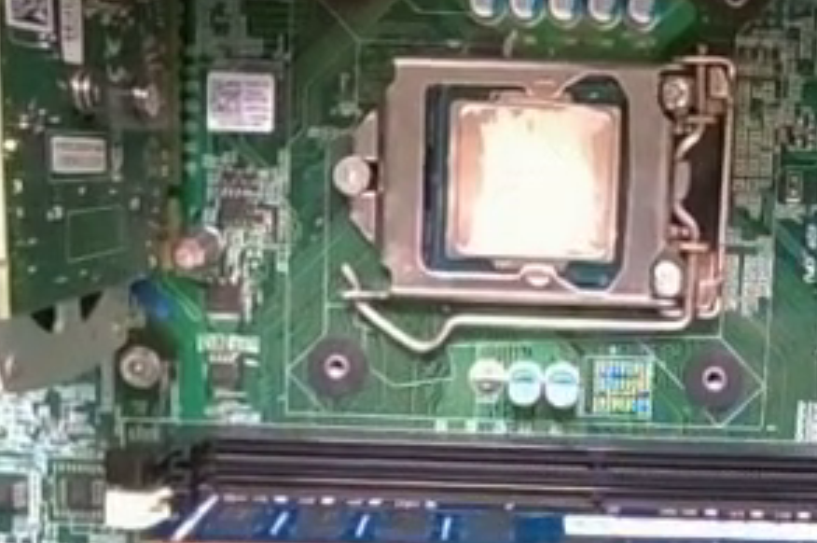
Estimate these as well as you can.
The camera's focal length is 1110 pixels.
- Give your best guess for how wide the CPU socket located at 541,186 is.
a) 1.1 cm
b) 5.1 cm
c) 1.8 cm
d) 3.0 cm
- b
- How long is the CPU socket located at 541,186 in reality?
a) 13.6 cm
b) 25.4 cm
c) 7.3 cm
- c
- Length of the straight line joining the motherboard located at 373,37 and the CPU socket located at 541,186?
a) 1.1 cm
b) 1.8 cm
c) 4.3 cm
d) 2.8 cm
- c
